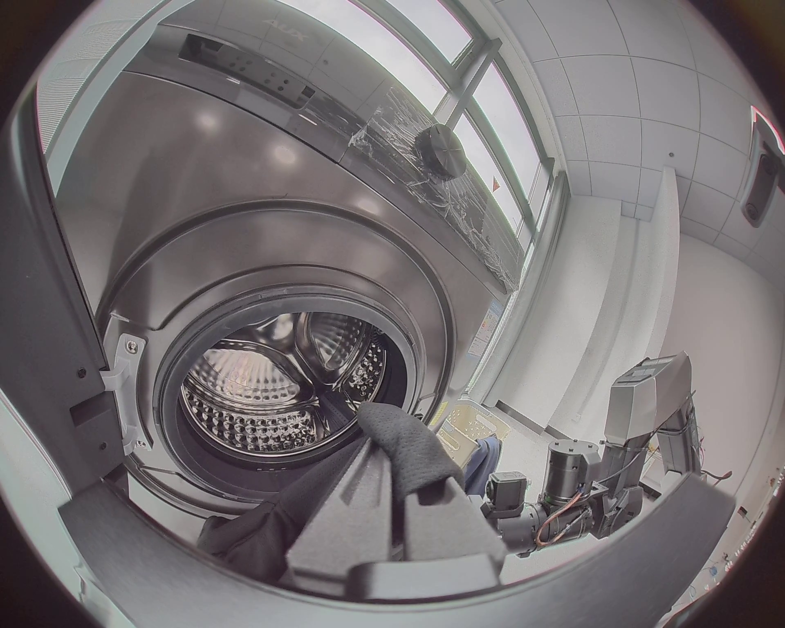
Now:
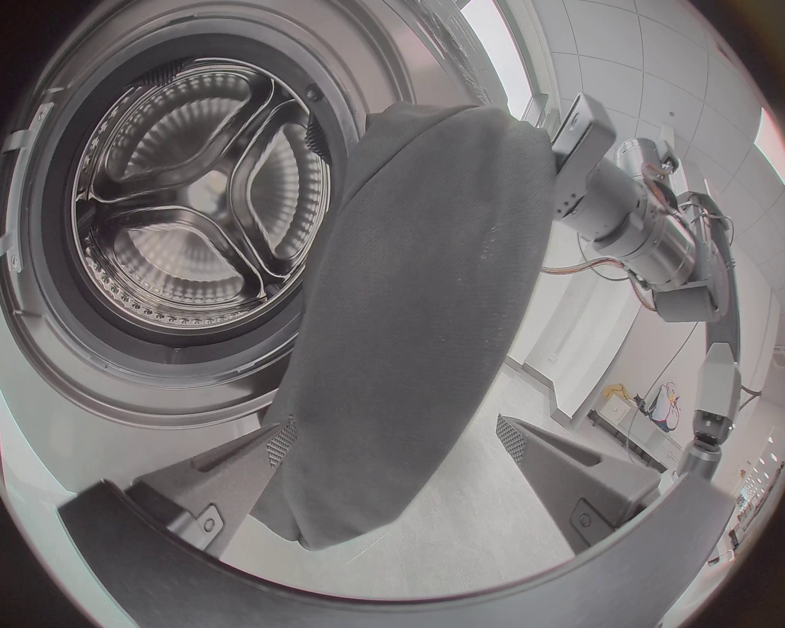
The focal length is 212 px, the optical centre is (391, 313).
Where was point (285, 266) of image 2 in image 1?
[334, 376]
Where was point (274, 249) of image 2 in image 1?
[325, 363]
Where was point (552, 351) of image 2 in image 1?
[575, 411]
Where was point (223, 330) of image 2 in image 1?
[306, 456]
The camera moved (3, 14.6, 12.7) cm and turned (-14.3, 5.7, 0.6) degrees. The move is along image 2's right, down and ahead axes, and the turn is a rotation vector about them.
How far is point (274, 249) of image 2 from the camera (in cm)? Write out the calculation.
Same point in image 1: (325, 363)
Lens distortion: too large to triangulate
Estimated depth ≈ 43.5 cm
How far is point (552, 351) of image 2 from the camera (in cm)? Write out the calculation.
Same point in image 1: (575, 411)
Lens distortion: too large to triangulate
Estimated depth ≈ 195.8 cm
